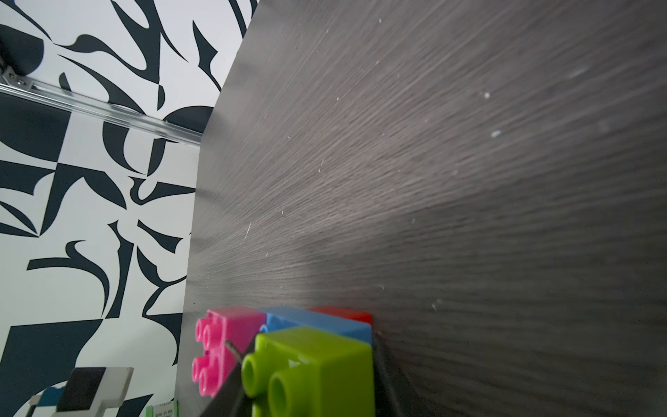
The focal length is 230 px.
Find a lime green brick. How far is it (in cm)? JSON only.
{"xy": [306, 372], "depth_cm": 5.9}
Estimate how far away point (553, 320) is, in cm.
6.1
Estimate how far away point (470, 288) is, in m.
0.078
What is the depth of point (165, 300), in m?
0.631
